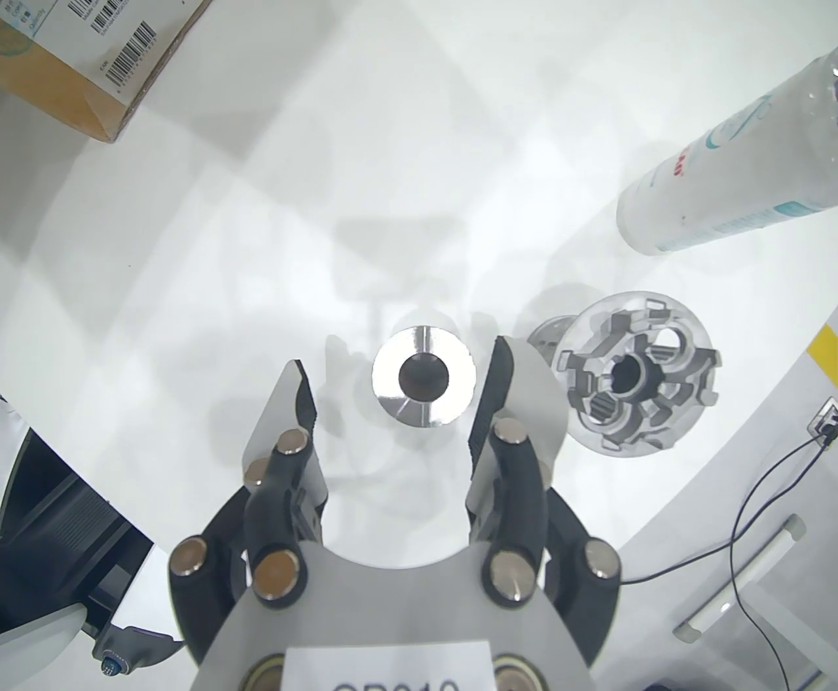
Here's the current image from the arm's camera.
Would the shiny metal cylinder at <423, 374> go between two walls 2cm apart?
no
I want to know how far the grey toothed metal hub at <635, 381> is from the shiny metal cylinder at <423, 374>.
~7.8cm
